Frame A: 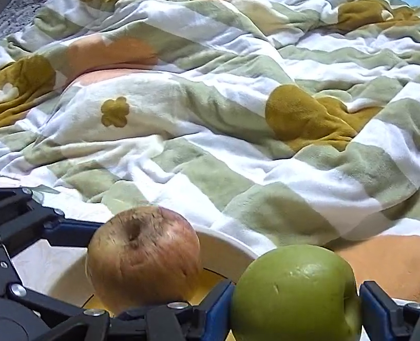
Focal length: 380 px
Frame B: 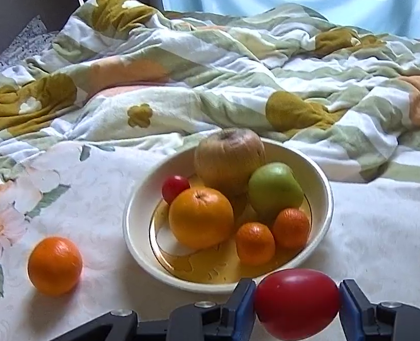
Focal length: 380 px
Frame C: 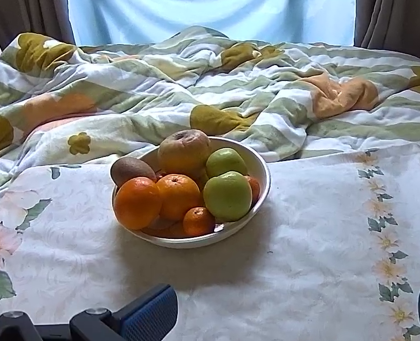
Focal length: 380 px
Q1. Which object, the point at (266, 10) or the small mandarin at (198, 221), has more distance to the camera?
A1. point at (266, 10)

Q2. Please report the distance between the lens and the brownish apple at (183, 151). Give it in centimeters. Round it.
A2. 47

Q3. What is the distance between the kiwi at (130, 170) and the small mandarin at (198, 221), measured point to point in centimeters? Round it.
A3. 10

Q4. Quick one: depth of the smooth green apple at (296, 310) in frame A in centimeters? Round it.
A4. 11

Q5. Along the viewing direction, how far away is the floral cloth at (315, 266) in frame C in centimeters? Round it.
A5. 38

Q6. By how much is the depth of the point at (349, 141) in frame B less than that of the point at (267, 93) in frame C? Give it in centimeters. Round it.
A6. 41

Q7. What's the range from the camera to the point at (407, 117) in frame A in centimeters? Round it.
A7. 52

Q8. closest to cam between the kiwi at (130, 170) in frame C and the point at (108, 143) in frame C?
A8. kiwi at (130, 170) in frame C

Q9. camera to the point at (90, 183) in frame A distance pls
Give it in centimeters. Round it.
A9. 64

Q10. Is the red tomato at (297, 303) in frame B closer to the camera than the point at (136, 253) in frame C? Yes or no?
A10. yes

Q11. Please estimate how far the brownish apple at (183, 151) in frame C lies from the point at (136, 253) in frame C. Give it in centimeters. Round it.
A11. 13

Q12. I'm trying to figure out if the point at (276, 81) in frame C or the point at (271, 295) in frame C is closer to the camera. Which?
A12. point at (271, 295) in frame C

